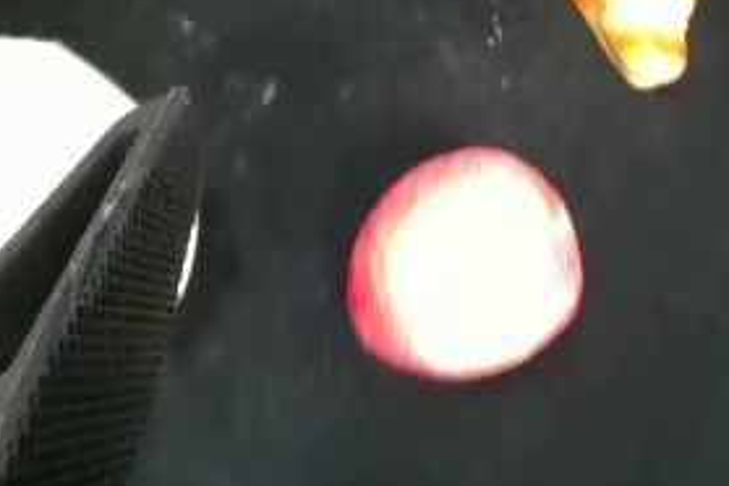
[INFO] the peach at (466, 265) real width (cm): 7.4
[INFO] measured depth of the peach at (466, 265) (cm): 23.4
